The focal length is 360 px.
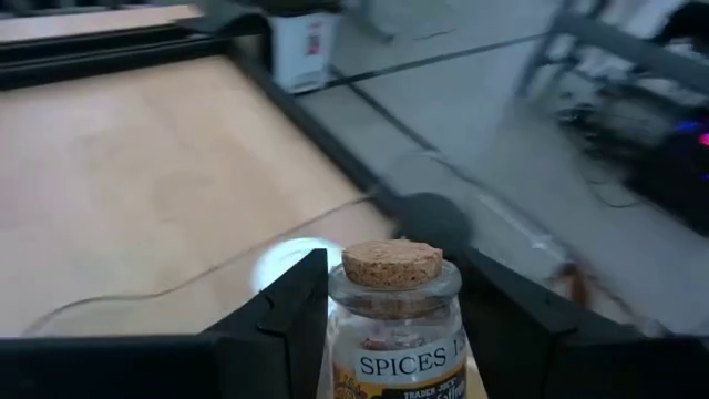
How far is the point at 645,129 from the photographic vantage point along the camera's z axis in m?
2.14

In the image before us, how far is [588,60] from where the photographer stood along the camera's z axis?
91.24 inches

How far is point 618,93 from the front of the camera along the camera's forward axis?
227.7 centimetres

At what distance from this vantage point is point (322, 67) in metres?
1.96

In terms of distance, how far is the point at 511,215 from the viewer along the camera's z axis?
232 millimetres

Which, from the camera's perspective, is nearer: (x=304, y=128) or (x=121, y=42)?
(x=304, y=128)

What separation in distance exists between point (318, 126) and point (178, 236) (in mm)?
182

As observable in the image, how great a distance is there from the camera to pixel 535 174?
1.87 m

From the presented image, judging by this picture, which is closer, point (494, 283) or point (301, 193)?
point (494, 283)

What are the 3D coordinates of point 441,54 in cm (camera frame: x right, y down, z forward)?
(64.8, -111.2, 271.3)

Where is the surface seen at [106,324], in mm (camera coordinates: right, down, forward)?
(-169, 83, 240)

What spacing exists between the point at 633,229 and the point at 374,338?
2.07 meters

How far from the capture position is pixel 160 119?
0.39m

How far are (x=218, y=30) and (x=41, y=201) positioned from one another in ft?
1.03

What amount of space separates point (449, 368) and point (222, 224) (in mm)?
262

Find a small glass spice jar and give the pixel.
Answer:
(394,321)

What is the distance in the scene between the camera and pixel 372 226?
0.34m

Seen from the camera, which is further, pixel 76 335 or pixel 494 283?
pixel 76 335
